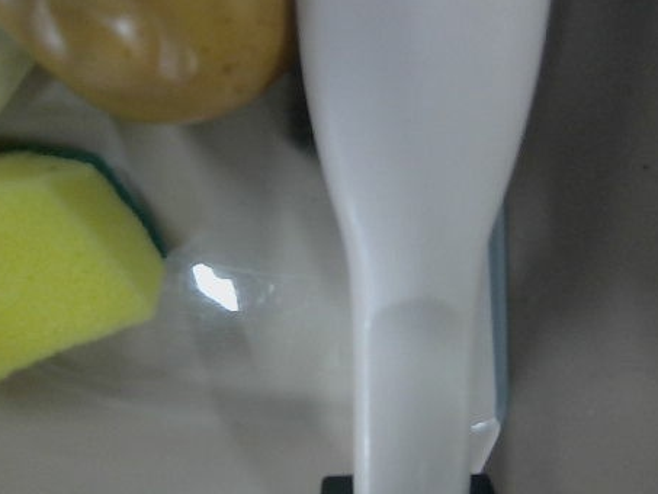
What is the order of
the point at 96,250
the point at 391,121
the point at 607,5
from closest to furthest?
the point at 391,121
the point at 607,5
the point at 96,250

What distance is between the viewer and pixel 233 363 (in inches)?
7.82

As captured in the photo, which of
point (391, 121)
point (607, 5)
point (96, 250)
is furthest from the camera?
point (96, 250)

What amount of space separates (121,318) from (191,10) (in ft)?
0.279

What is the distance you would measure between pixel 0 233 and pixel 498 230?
4.84 inches

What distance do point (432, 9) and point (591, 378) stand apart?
0.112 metres

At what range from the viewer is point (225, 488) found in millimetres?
192

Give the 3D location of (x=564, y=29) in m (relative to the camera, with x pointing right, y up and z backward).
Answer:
(0.052, 0.048, -0.150)

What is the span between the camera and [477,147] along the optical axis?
0.404 feet

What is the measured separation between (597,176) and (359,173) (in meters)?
0.069

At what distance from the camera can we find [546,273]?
170 millimetres

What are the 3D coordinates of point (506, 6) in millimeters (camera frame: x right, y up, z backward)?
(31, 42, -119)

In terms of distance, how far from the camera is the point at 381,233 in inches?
4.94

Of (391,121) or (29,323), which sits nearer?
(391,121)

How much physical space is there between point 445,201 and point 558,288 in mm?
63

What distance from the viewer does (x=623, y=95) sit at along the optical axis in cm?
15.3

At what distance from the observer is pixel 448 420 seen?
0.424 ft

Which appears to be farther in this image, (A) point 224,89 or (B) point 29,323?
(B) point 29,323

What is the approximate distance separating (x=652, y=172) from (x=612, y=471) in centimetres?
8.8

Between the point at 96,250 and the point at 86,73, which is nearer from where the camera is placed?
the point at 86,73

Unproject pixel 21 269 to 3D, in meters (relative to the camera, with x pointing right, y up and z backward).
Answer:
(-0.077, -0.006, -0.171)

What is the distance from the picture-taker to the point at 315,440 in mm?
202

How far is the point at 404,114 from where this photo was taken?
0.120m
